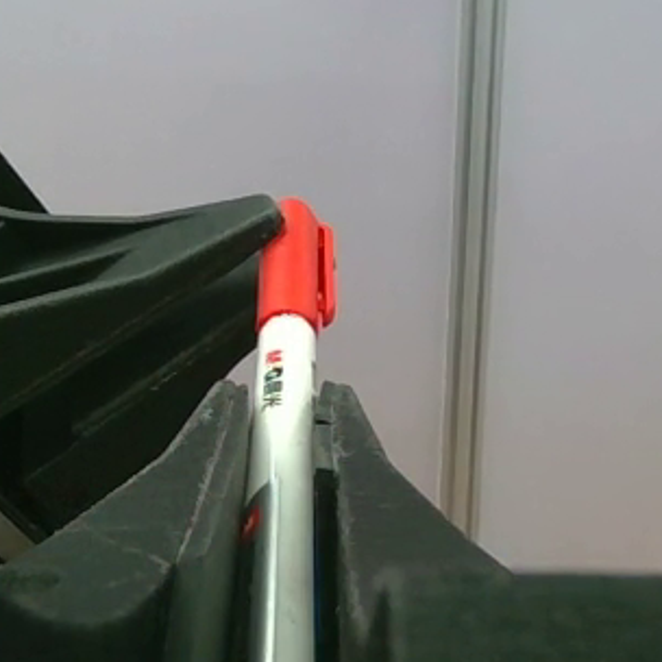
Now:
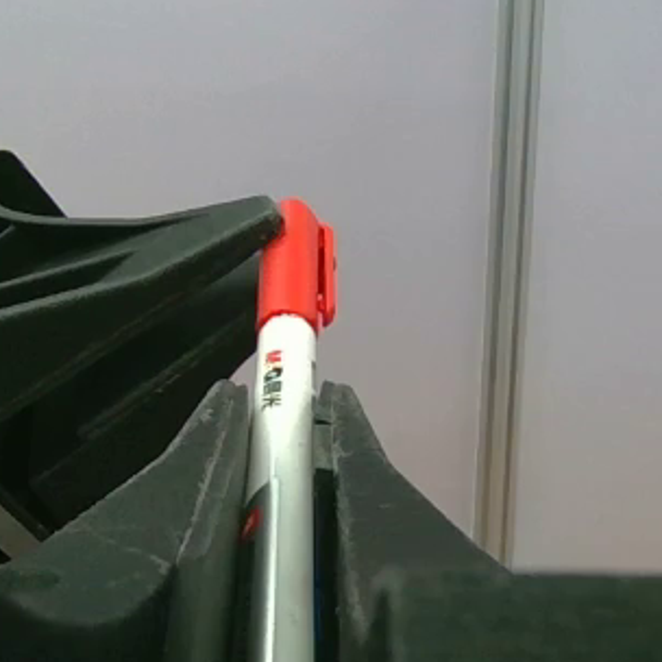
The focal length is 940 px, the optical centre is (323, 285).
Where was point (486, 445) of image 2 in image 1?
[454, 440]
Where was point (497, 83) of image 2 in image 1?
[461, 81]
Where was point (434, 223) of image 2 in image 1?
[401, 219]
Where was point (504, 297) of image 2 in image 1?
[470, 292]
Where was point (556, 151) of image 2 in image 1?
[520, 147]
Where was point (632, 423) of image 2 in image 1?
[598, 415]
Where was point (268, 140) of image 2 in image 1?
[236, 137]
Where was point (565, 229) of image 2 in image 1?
[529, 225]
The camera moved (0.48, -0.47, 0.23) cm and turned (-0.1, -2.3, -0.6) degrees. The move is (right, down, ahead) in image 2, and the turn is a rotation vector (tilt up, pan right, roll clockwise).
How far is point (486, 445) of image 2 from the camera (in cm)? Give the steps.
In image 1: (454, 440)
Lens distortion: small
With the camera's turn undone = (454, 440) rotated by (0.1, 2.3, 0.6) degrees = (491, 441)
Shift in x = 491 - 486 = 5 px, too small to triangulate
Estimated depth: about 95.8 cm
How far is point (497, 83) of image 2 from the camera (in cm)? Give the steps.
In image 1: (461, 81)
Lens distortion: small
With the camera's turn undone = (461, 81) rotated by (0.1, 2.3, 0.6) degrees = (502, 80)
Shift in x = 502 - 497 = 5 px, too small to triangulate
Estimated depth: about 89.0 cm
